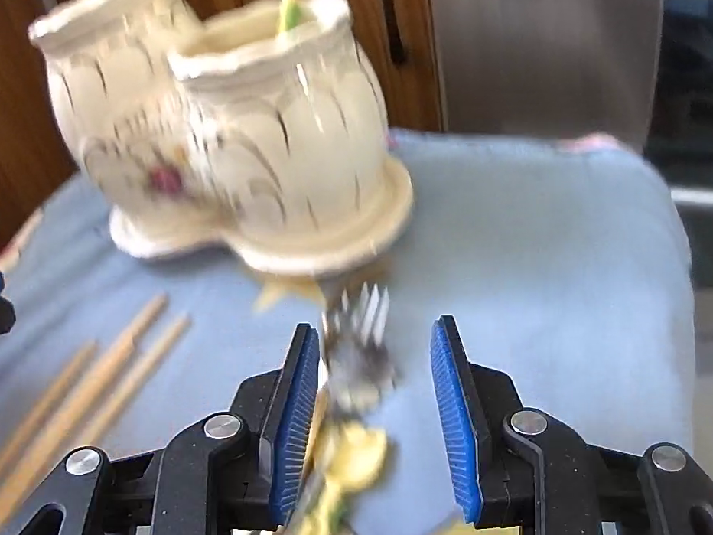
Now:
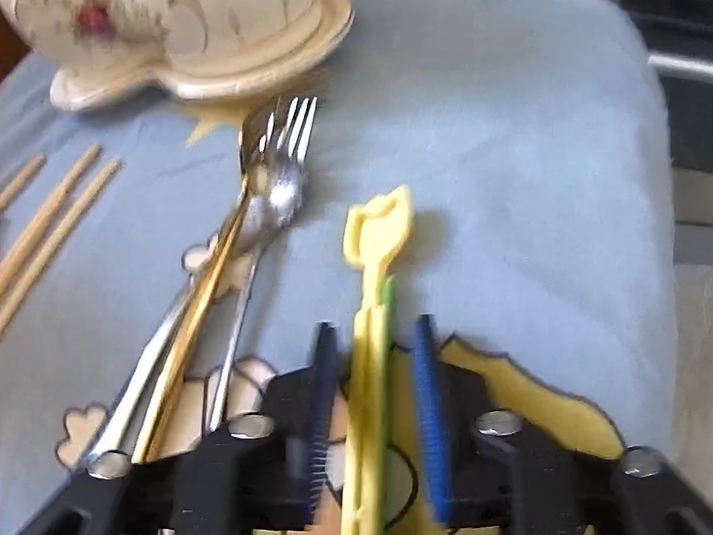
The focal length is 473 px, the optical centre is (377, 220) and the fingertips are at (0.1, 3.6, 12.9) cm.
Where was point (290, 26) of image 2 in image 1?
[359, 208]
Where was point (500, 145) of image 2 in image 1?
[550, 333]
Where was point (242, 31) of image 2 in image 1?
[316, 215]
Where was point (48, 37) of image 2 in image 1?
[117, 188]
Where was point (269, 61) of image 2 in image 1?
[339, 241]
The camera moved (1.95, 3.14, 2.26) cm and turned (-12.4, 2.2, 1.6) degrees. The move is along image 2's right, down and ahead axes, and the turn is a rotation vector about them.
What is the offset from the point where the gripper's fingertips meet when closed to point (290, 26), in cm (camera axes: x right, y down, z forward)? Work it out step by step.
In image 1: (359, 208)
Lens distortion: too large to triangulate
Estimated depth ≈ 18.5 cm
Right of the camera ≈ -3.7 cm
Down from the camera ≈ -8.2 cm
Offset = (right, down, depth) - fingertips = (-3.7, -8.2, 18.5) - (0.1, 3.6, 12.9) = (-3.8, -11.8, 5.6) cm
Between the fingers? no
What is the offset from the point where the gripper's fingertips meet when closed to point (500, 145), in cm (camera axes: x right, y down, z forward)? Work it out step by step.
In image 1: (550, 333)
Lens distortion: too large to triangulate
Estimated depth ≈ 16.9 cm
Right of the camera ≈ 4.5 cm
Down from the camera ≈ -2.8 cm
Offset = (right, down, depth) - fingertips = (4.5, -2.8, 16.9) - (0.1, 3.6, 12.9) = (4.4, -6.4, 4.0) cm
Between the fingers? no
